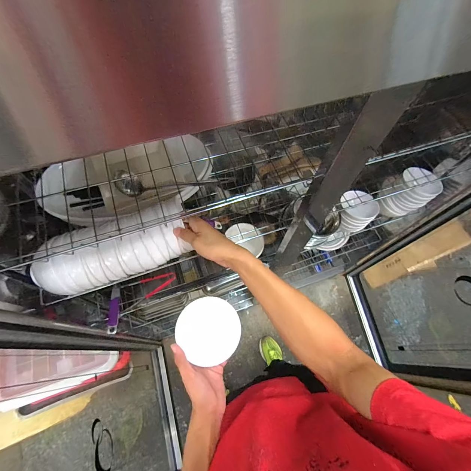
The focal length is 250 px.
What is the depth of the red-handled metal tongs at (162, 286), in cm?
79.7
